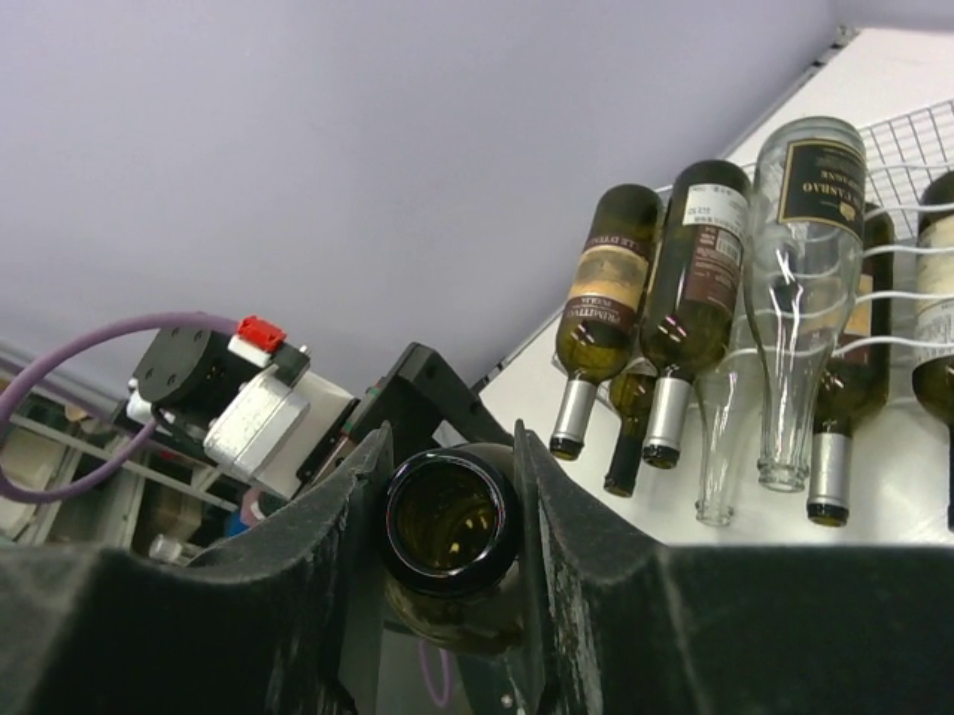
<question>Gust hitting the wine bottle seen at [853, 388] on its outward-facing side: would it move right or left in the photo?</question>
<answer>Left.</answer>
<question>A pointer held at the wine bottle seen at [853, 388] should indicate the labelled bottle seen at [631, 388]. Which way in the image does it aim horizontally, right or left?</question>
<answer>Left.</answer>
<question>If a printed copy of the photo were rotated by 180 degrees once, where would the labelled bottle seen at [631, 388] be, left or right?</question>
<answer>Left.</answer>
